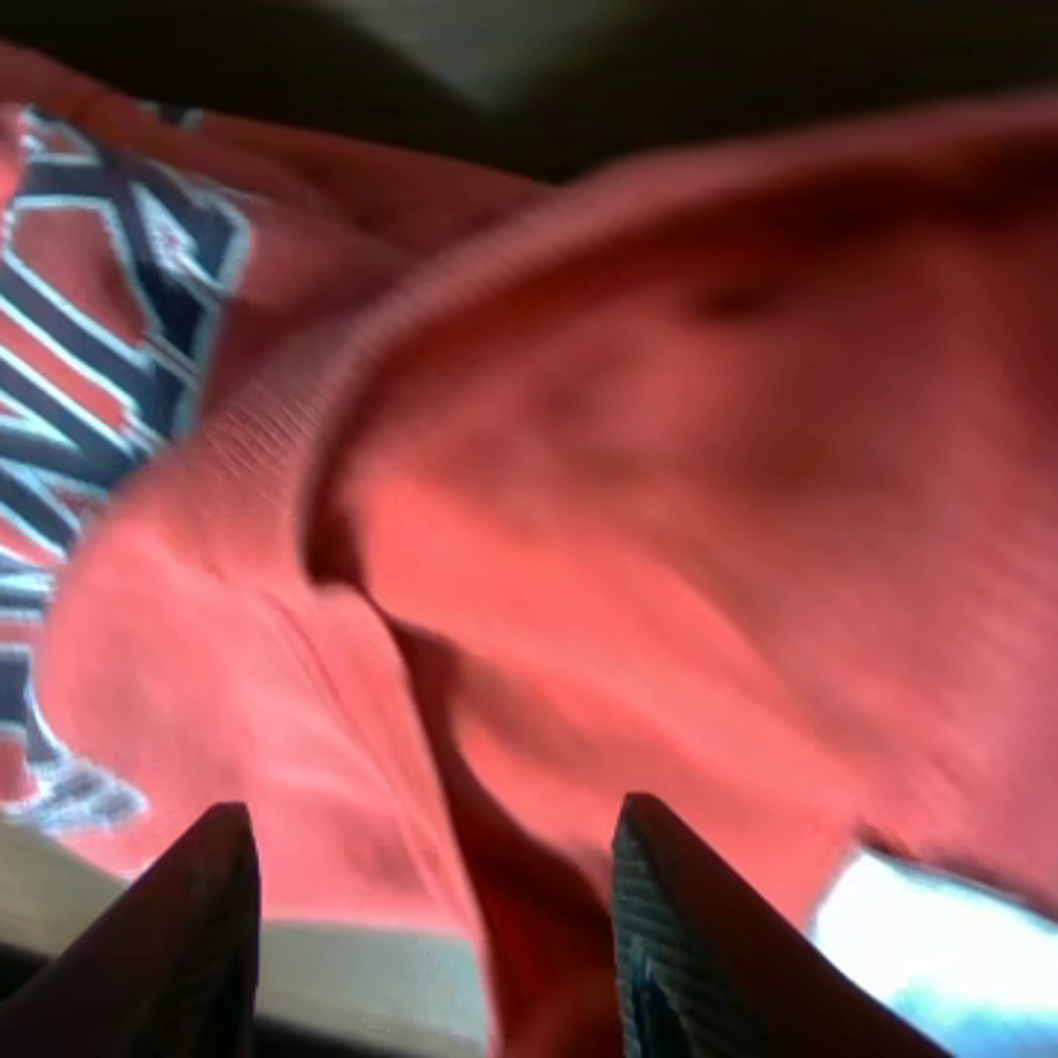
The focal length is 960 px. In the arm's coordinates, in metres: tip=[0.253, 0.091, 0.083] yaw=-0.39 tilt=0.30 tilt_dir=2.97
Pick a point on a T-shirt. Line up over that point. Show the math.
T-shirt: at (421, 498)
Where the gripper would land: (515, 654)
Error right in the picture ≈ -0.014 m
Error up in the picture ≈ 0.020 m
Picture right, in the arm's axes = (cos(yaw), sin(yaw)) = (cos(-0.39), sin(-0.39)) = (0.925, -0.380)
Picture up, in the arm's axes = (-sin(yaw), cos(yaw)) = (0.380, 0.925)
Move = error right × picture right + error up × picture up = -0.014 × (0.925, -0.380) + 0.020 × (0.380, 0.925) = (-0.005, 0.024) m
Goal = tip + move = (0.253, 0.091) + (-0.005, 0.024) = (0.248, 0.115) m
Length of the move = √((-0.005)² + 0.024²) = 0.025 m
Already lined up (within 0.02 m)? 0.025 ≥ 0.02, so no
